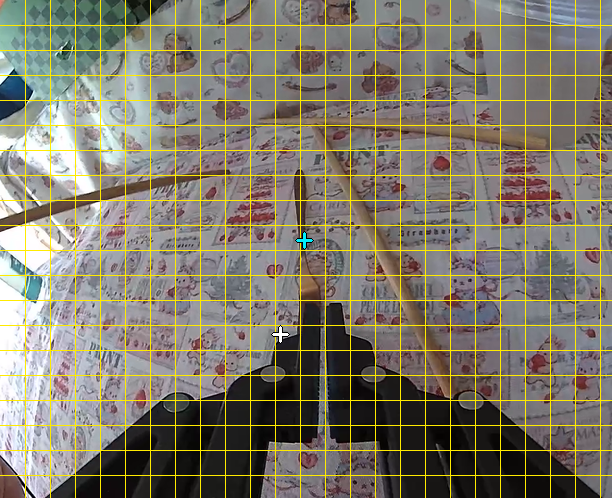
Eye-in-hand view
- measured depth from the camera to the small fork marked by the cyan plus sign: 0.180 metres
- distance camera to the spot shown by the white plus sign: 0.155 metres
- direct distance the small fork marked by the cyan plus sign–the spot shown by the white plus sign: 0.056 metres
